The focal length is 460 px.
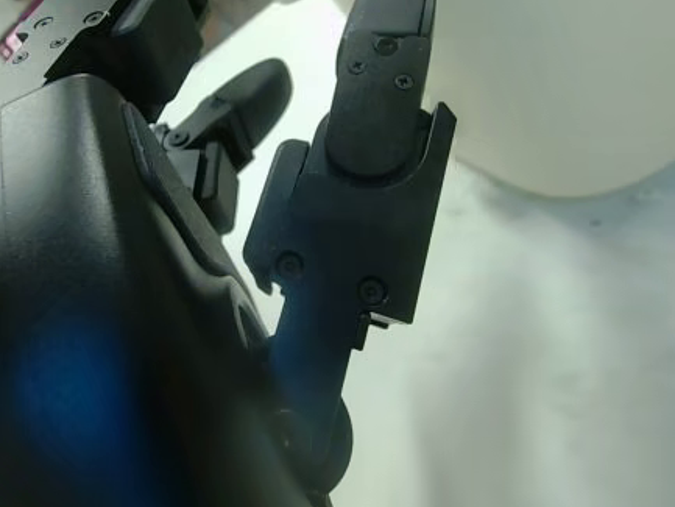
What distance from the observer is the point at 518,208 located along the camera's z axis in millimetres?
206

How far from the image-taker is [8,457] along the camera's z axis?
46 mm

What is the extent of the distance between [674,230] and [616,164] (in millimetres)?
27

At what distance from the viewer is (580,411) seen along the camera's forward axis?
155 mm

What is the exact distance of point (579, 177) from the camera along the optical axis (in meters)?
0.175

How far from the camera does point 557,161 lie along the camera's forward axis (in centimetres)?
17.3

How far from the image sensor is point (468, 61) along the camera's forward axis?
0.488 feet

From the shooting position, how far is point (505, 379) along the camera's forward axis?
172mm

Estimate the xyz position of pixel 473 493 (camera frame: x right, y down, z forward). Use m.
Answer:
(0.041, 0.073, 0.160)

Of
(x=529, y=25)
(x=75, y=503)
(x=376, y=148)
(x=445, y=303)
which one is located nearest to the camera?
(x=75, y=503)

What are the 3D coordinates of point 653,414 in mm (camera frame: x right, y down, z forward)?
(85, 43, 145)

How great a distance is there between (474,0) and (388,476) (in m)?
0.159

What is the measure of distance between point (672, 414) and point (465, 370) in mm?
59

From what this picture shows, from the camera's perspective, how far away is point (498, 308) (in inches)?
7.38

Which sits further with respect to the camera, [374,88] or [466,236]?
[466,236]

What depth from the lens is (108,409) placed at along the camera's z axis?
4.7 centimetres

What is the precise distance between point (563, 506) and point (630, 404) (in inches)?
1.34

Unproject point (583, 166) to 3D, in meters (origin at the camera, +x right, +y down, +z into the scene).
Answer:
(0.084, -0.031, 0.171)

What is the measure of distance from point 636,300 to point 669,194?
0.136 ft

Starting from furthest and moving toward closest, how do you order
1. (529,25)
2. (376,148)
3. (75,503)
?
(529,25), (376,148), (75,503)

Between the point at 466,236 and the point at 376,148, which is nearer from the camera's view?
the point at 376,148
